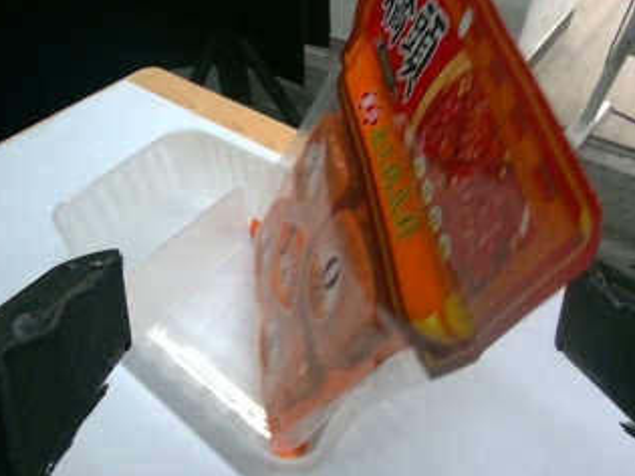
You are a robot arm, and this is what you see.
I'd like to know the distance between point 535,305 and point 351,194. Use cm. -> 9.9 cm
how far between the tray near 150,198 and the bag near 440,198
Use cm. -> 27.2 cm
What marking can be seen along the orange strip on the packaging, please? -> A column of Chinese characters
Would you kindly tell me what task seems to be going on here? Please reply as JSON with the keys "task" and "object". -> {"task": "moving a package into or out of a clear container", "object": "red and orange food package"}
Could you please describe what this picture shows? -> Red and orange food packaging is held up at an angle over a clear plastic container on a white table, with dark gripper jaws at either side of the view.
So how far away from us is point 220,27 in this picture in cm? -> 139.3 cm
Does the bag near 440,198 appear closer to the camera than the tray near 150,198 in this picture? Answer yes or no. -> yes
